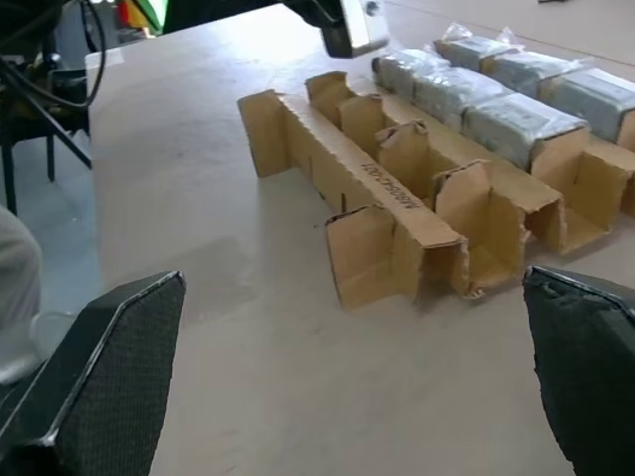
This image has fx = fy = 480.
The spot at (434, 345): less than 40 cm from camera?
yes
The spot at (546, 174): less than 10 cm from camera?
no
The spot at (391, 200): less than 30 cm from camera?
yes
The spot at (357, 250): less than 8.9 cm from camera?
no
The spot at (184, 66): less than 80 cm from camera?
yes
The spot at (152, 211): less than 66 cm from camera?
yes
